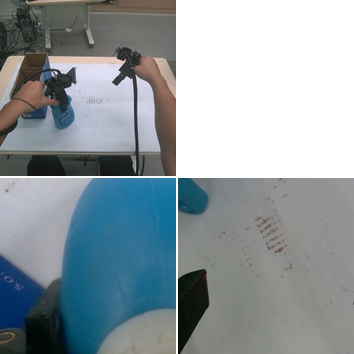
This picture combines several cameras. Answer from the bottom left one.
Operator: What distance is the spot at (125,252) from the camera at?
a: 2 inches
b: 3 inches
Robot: b
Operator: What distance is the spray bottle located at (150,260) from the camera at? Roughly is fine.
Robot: 3 inches
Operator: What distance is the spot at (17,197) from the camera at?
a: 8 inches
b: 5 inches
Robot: a
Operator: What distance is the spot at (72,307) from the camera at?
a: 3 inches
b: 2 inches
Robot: a
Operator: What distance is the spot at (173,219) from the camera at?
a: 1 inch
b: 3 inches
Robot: b
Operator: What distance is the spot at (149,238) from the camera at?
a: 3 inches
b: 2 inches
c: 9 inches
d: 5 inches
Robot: a
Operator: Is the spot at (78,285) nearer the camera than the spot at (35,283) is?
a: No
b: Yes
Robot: b
